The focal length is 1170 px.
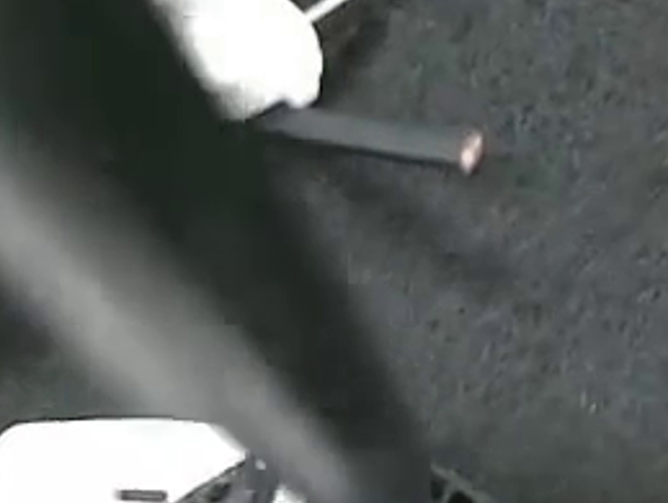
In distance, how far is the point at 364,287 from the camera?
15.5 cm

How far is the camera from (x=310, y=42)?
152 millimetres

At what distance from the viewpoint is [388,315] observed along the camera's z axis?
0.505 feet

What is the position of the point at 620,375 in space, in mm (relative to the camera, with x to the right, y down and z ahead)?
(37, 16, 149)

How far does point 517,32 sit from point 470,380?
4.9cm

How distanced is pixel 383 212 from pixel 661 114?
4.0cm

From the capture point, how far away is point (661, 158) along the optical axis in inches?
6.17

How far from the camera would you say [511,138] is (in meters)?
0.159

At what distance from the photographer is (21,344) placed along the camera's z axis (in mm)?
157

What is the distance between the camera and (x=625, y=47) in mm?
161

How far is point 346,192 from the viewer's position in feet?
0.522

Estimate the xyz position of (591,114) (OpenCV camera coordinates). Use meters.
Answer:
(0.035, -0.019, 0.159)

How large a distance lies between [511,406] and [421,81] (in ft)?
0.153

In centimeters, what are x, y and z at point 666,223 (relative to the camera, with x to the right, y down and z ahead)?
(4.4, -0.4, 15.4)

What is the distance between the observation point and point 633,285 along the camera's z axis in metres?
0.152
